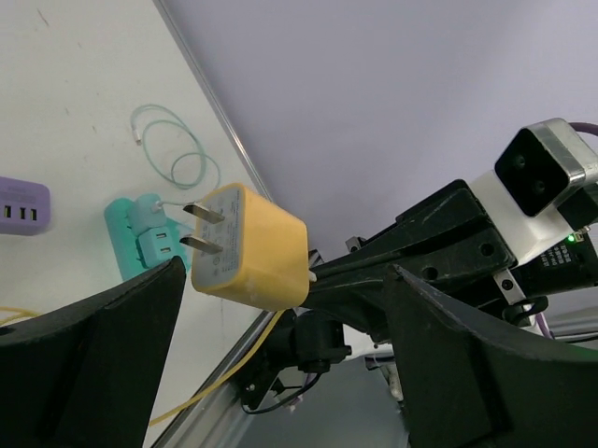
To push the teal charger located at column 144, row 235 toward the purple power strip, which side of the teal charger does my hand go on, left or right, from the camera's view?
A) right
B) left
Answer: A
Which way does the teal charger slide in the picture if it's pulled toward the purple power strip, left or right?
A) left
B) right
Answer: A
